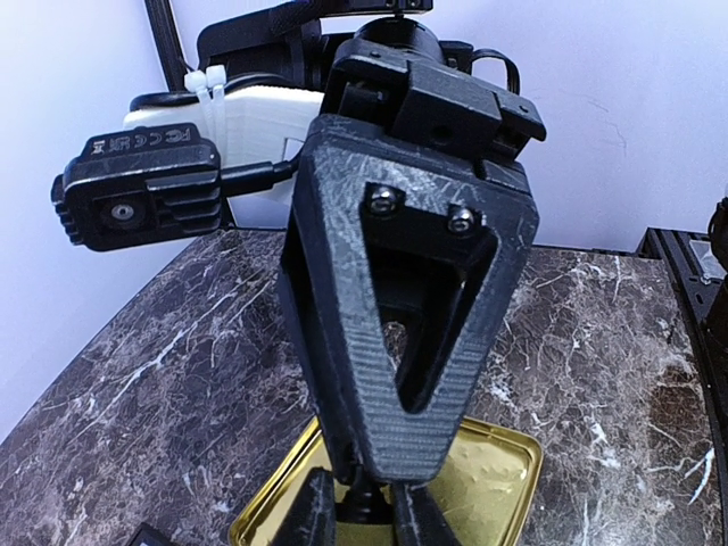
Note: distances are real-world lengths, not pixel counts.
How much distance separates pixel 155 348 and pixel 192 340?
0.172 ft

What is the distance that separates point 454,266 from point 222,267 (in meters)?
0.487

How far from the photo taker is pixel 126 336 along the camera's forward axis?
44.8cm

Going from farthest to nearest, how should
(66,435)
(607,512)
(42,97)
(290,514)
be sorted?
(42,97), (66,435), (607,512), (290,514)

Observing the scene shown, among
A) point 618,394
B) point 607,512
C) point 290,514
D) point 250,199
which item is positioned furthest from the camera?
point 250,199

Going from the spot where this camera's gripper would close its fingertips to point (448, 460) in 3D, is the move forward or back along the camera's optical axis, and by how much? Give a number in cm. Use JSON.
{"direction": "forward", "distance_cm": 16.9}

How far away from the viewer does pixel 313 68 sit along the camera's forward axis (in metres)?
0.167

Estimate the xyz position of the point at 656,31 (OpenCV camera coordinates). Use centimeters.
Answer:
(35.4, -28.5, 29.8)

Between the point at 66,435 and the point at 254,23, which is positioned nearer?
the point at 254,23

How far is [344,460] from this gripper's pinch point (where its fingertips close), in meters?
0.009

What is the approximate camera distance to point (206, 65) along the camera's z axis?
0.166 metres

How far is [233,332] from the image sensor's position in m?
0.423

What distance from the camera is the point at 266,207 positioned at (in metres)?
0.665

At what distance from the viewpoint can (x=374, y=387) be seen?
79mm

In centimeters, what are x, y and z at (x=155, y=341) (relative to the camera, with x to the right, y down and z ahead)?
(-24.4, 8.2, 43.1)

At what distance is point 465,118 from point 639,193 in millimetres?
486

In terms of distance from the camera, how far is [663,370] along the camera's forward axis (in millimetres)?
271

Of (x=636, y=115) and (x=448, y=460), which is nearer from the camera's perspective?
(x=448, y=460)

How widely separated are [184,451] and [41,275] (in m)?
0.323

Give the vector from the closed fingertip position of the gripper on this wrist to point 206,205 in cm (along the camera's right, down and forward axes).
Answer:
(-4.6, -7.4, 1.5)

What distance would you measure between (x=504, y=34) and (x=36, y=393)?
75.6 centimetres

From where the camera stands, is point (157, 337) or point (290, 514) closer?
point (290, 514)

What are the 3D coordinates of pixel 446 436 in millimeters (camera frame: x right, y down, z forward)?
(20, 36, 80)

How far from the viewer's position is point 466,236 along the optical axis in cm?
9.8

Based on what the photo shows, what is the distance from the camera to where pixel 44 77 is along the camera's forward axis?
35.8 cm

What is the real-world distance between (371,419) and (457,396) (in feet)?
0.070

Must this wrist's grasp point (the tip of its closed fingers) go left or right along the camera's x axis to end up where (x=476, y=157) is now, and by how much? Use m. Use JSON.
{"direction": "right", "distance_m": 0.032}
